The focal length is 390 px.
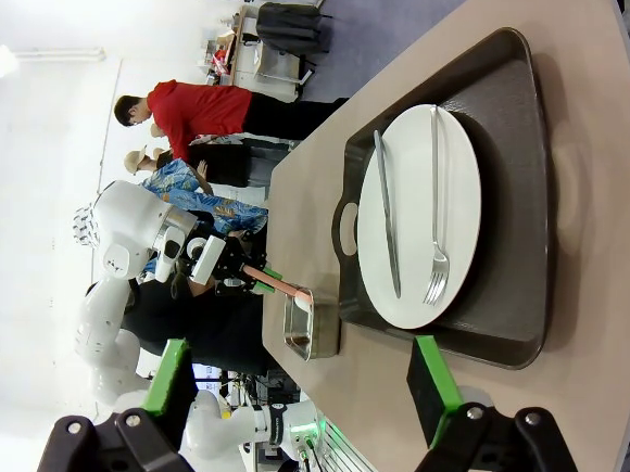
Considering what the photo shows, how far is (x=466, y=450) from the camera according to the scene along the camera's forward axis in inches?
3.14

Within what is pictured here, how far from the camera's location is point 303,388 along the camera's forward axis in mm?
822

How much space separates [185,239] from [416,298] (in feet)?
1.229

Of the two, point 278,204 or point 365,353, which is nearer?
point 365,353

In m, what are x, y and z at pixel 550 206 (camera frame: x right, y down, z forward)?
(0.183, -0.023, 0.267)

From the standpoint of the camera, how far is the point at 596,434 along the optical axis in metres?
0.204

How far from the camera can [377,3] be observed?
8.239 feet

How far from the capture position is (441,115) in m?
0.392

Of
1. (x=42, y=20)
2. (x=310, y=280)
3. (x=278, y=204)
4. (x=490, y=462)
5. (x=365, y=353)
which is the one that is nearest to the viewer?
(x=490, y=462)

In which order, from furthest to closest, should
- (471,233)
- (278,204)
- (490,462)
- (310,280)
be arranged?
(278,204) → (310,280) → (471,233) → (490,462)

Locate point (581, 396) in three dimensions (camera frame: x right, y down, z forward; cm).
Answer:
(19.9, 11.9, 22.7)

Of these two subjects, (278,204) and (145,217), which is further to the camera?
(278,204)

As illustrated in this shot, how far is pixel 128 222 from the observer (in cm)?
60.7

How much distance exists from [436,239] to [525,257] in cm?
11.5

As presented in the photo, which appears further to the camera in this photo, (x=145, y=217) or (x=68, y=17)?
(x=68, y=17)

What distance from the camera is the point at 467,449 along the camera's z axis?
8.0 cm

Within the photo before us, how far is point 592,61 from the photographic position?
0.759ft

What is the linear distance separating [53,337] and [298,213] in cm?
451.9

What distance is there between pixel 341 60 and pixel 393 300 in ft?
10.209

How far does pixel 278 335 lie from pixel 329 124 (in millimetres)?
586

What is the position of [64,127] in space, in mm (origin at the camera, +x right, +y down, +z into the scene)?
(-3057, -1342, 3993)

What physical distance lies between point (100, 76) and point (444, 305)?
16.827 ft

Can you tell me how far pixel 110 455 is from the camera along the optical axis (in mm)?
82
